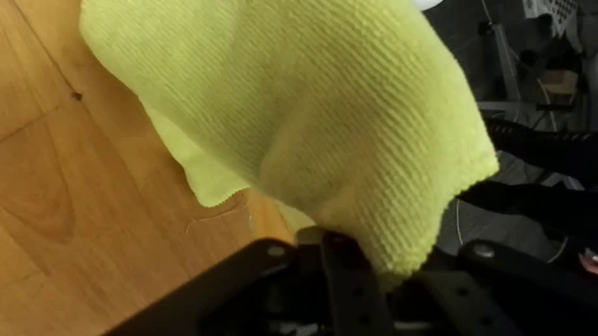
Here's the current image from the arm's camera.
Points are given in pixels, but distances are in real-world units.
The straight-line distance between the point at (409, 121) and the point at (122, 335) is 8.5 centimetres.
The point at (586, 297) lies at roughly 10.8 centimetres from the camera.
From the lens, the point at (482, 310) is about 9.6 centimetres away.
In this image, the depth of the point at (2, 202) is roughly 25.5 centimetres.
The distance from the point at (52, 0) to the point at (2, 202) is 11.8 centimetres.
